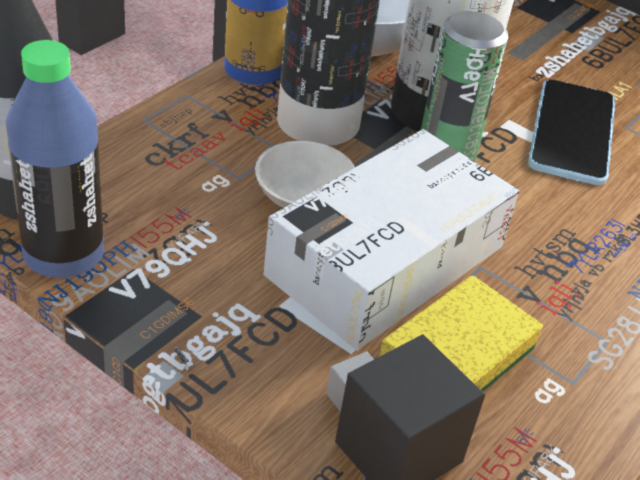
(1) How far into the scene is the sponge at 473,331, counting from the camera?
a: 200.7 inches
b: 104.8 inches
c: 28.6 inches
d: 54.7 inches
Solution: c
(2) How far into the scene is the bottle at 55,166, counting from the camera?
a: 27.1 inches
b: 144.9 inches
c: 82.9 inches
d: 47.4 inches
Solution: a
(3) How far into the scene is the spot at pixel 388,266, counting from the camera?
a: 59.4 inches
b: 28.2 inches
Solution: b
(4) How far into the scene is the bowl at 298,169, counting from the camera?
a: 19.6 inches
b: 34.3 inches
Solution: b
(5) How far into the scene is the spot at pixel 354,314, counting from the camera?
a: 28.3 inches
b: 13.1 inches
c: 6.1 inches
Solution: a
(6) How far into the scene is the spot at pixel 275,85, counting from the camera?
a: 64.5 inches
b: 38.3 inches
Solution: b
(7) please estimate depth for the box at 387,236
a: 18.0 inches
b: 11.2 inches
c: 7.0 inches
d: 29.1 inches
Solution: d
